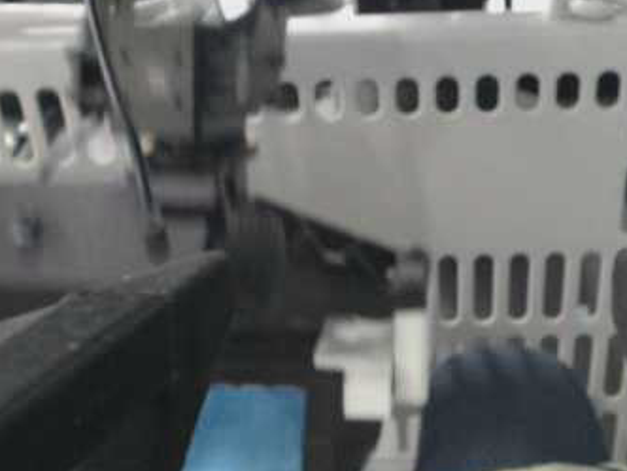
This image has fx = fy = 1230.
**Question:** In terms of distance to the camera, which is greater: the spot at (535, 379) or the spot at (161, 299)? Answer in JSON.
**Answer:** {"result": "spot at (535, 379)"}

**Question:** What's the distance from my viewpoint to the spot at (391, 186) (millimetres)? Answer in JSON.
**Answer:** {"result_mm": 459}

**Question:** For this image, determine the depth of the spot at (108, 305). In millimetres, please. Answer in JSON.
**Answer:** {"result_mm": 125}

**Question:** please estimate depth for the spot at (380, 171)
In millimetres, please. Answer in JSON.
**Answer:** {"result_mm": 456}

**Question:** Roughly how far is the spot at (480, 333) from the spot at (380, 171) in the actual scene (millimetres)? Answer in JSON.
**Answer:** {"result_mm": 79}

